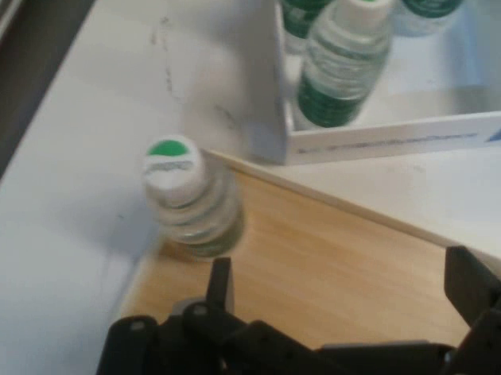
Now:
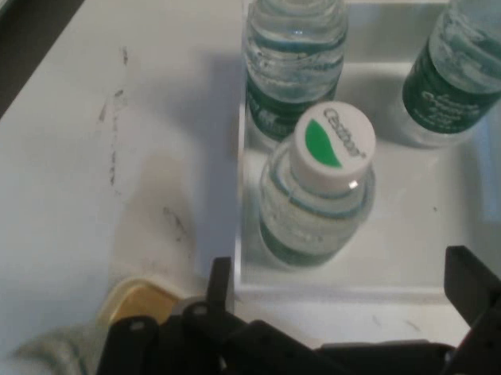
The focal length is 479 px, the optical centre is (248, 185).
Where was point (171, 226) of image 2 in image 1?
[223, 118]
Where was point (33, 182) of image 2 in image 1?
[106, 97]
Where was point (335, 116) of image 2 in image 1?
out of view
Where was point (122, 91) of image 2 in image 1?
[167, 19]
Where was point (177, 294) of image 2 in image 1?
[237, 166]
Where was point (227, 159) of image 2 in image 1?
[260, 63]
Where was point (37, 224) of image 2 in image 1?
[116, 128]
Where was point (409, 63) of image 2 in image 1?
out of view
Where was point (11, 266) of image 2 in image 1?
[101, 162]
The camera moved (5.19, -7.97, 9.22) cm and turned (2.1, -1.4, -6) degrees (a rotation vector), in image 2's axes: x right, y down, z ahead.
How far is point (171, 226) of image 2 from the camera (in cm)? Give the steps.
Match in image 1: (223, 118)
Lens distortion: small
With the camera's turn undone = (223, 118) rotated by (-2.1, 1.4, 6) degrees = (241, 134)
Shift in y = 134 − 226 = -92 px
Pixels from centre = 134 − 185 = -51 px
Depth = (focal length × move down − pixels from centre × move ahead) / shift = (479 × (-7.97) − (-51) × 9.22) / (-92) = (-3817.63 − (-470.22)) / (-92) = -3347.41 / (-92) = 36.4 cm
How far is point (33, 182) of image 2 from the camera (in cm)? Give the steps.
Match in image 1: (106, 97)
Lens distortion: small
With the camera's turn undone = (106, 97) rotated by (-2.1, 1.4, 6) degrees = (128, 102)
Shift in x = 128 − 33 = 95 px
Pixels from centre = 128 − 248 = -120 px
Depth = (focal length × move right − pixels from centre × move ahead) / shift = (479 × 5.19 − (-120) × 9.22) / 95 = (2486.01 − (-1106.4)) / 95 = 3592.41 / 95 = 37.8 cm
